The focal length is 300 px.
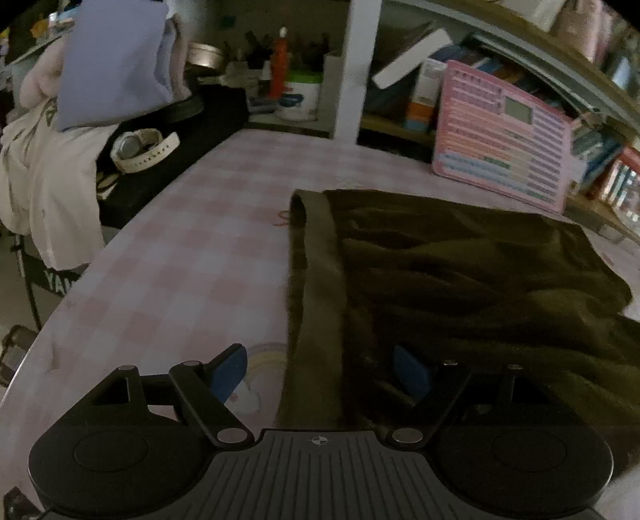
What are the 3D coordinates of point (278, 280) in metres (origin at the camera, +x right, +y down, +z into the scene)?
(-0.034, 0.003, 0.238)

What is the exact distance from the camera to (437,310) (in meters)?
0.207

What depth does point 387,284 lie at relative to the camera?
0.710 ft

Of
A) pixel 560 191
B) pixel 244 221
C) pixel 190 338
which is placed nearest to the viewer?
pixel 190 338

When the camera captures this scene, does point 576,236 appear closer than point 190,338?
No

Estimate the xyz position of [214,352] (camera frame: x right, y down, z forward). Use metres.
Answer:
(-0.070, 0.051, 0.185)

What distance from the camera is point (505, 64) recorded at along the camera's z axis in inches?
15.00

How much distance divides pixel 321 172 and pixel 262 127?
23.4cm

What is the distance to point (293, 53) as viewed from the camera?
0.535 metres

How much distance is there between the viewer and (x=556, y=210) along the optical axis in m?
0.449

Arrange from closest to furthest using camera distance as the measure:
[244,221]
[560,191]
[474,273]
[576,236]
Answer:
[474,273]
[244,221]
[576,236]
[560,191]

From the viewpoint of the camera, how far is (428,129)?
1.516 feet

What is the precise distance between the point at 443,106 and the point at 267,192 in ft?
1.067

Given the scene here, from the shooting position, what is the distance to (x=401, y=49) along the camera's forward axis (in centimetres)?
37.1

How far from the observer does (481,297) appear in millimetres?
211

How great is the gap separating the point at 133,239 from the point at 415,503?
29.8cm

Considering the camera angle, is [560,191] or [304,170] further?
[560,191]

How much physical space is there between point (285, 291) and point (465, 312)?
0.458ft

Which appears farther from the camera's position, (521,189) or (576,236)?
(521,189)

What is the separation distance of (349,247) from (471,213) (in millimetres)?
205

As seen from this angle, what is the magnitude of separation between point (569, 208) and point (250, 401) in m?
0.702

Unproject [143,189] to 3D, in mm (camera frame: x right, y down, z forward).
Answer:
(-206, -101, 292)

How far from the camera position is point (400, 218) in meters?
0.293
